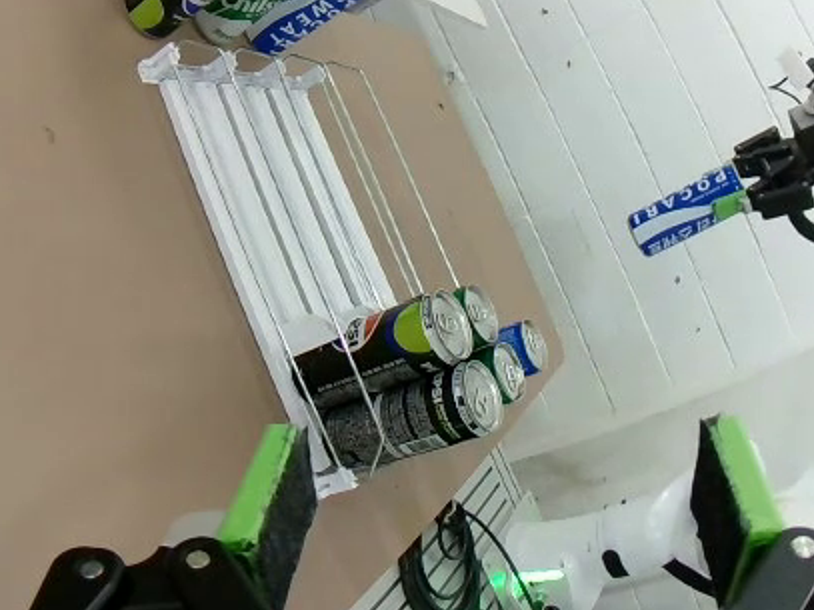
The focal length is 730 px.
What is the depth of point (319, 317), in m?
0.617
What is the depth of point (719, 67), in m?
1.769
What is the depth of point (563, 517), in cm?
207.8
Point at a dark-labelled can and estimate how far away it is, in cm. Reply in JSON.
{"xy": [419, 339], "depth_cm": 49.2}
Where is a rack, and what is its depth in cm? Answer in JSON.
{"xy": [259, 119], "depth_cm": 67.1}
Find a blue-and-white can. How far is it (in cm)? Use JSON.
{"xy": [693, 209], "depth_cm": 72.2}
